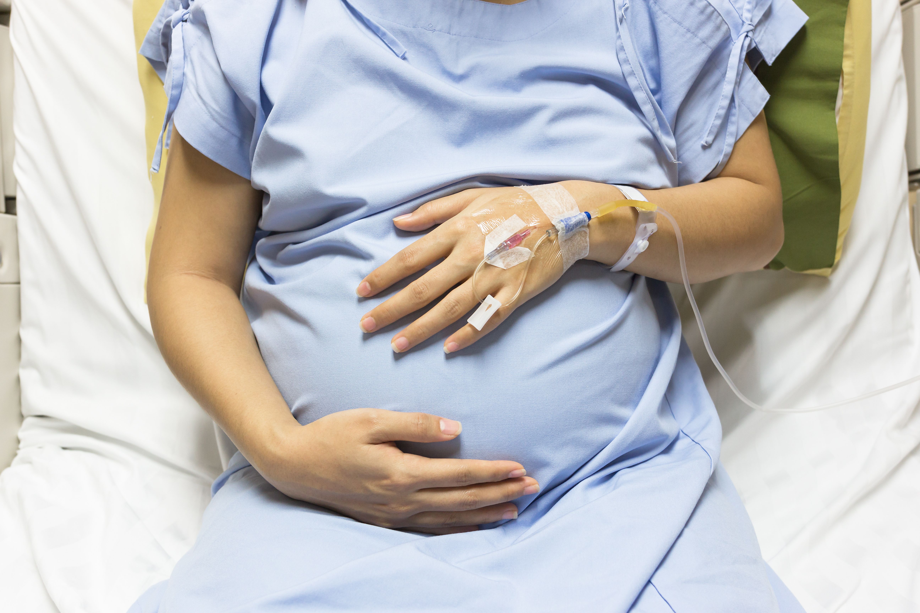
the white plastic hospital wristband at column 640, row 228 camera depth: 657 mm
